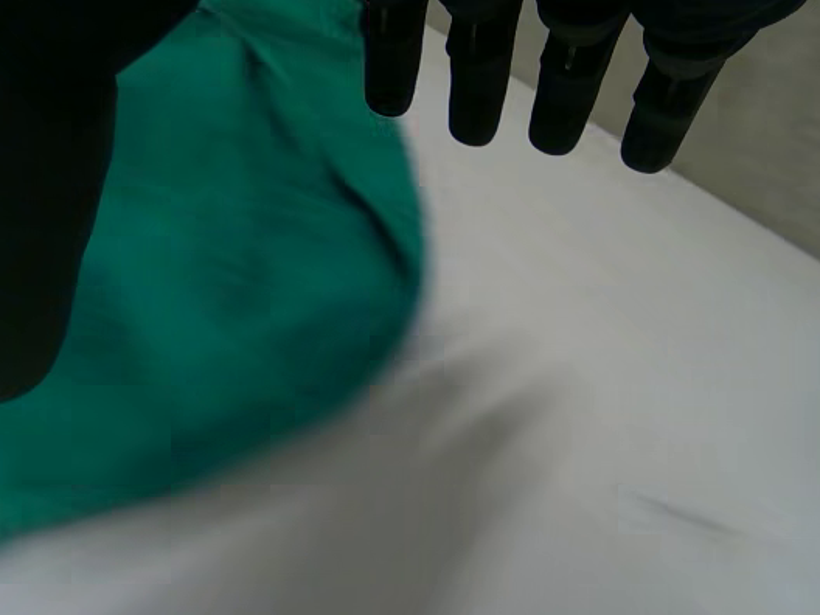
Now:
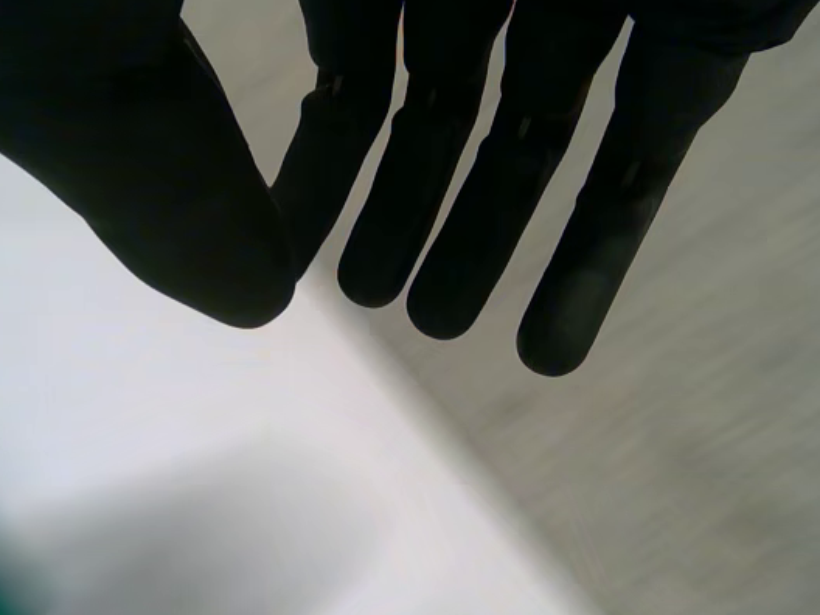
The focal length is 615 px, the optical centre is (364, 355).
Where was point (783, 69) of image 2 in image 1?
out of view
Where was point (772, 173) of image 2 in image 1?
out of view
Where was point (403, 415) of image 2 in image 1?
[770, 232]
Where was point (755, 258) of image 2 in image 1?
out of view
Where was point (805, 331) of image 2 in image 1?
out of view
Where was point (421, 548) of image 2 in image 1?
out of view
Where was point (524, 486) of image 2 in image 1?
out of view
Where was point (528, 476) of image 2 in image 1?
out of view
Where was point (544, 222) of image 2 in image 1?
out of view
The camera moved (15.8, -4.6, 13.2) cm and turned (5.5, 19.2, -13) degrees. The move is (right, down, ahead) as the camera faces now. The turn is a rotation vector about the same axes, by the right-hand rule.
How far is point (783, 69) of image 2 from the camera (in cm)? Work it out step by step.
In image 1: out of view, so can't triangulate
Depth by eye: about 43.8 cm
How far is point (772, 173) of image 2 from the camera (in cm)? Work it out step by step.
In image 1: out of view, so can't triangulate
Depth by eye: about 44.5 cm
